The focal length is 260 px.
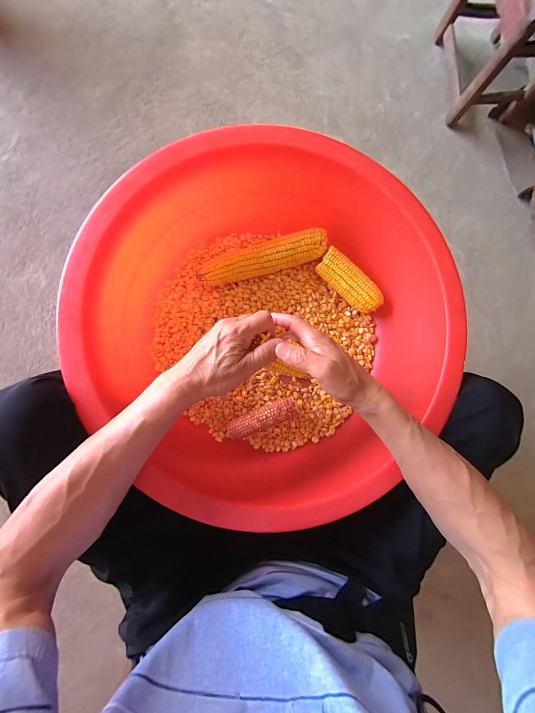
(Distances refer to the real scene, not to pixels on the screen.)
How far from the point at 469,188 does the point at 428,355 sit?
37.39 inches

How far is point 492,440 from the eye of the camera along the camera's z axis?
0.330 metres

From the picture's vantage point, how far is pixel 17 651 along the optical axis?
176 mm

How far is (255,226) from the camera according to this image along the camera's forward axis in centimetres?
46.8

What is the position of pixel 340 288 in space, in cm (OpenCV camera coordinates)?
(12.5, -11.7, 44.0)

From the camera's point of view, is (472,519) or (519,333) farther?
(519,333)

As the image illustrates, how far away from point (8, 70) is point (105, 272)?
998 millimetres

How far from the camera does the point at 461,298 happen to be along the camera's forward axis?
1.172 feet

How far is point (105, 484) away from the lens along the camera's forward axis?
247mm

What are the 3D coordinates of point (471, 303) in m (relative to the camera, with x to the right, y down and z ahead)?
(0.745, -0.192, 0.935)

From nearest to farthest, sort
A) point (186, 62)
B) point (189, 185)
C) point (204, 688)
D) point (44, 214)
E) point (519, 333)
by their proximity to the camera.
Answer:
point (204, 688), point (189, 185), point (44, 214), point (186, 62), point (519, 333)

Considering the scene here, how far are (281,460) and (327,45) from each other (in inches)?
50.59

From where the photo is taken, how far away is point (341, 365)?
27.7 cm

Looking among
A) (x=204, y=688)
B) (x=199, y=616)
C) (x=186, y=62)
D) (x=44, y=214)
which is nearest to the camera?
(x=204, y=688)

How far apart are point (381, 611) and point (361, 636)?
71mm

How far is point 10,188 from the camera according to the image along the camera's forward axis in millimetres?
734

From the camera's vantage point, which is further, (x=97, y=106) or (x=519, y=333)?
(x=519, y=333)

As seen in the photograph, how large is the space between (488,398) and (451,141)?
1.067 meters

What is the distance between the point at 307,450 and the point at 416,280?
0.321 m

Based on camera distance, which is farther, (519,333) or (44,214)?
(519,333)

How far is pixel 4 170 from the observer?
73.7cm

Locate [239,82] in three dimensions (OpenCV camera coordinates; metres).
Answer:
(-0.090, -0.885, 0.827)

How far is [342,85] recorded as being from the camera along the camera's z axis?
860mm
